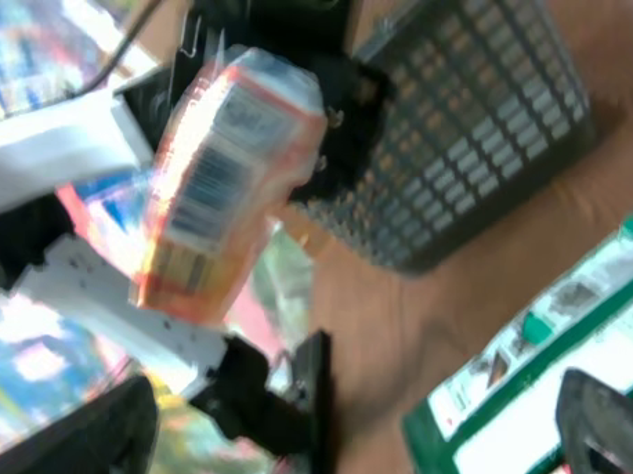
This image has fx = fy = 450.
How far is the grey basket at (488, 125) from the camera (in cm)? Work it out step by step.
Physical size ≈ 35.2 cm
Edges: (311, 217), (557, 36)
Size in the image = √((557 − 311)² + (217 − 36)²) = 305 px
Distance = focal length × physical size ÷ size in the image = 450 × 35.2 ÷ 305 = 51.9 cm
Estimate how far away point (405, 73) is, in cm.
48.6
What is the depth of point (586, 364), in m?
0.339
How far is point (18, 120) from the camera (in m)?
0.332
